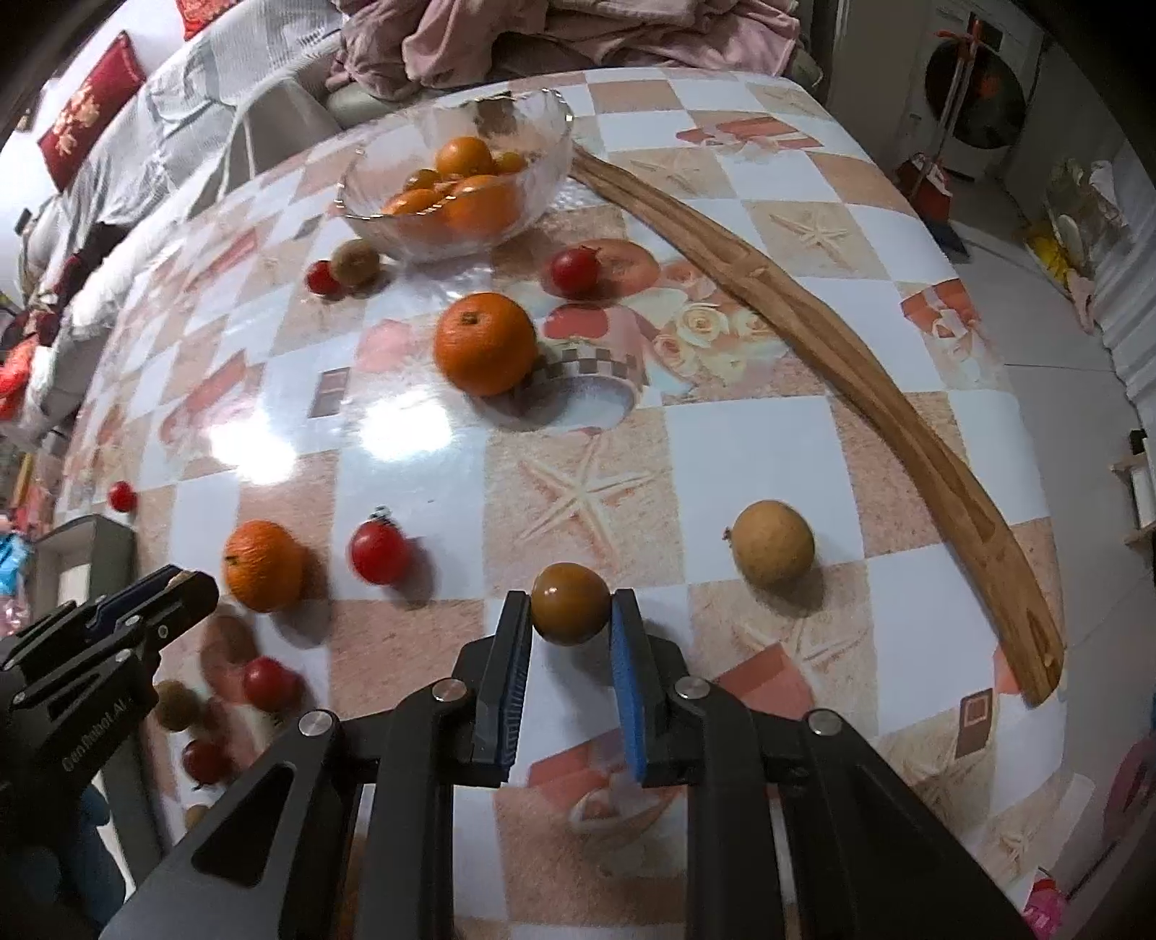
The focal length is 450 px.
### Pushing the long curved wooden strip at <831, 348> from its left side in the image, would it travel toward the middle or the edge of the photo? Return JSON.
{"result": "the edge"}

### Which way, left or right, would the tan round fruit at <774, 543> travel in the picture if someone kicked it straight away from the small brown-orange fruit at <571, 606>? Return JSON.
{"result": "right"}

### If the image were cropped to keep only x >= width / 2, would the tan round fruit at <774, 543> be cut out? Return JSON.
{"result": "no"}

### To widen the gap between the small brown-orange fruit at <571, 606> and the long curved wooden strip at <831, 348> by moving only the long curved wooden strip at <831, 348>, should it be shoved right or left in the image? Return JSON.
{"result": "right"}

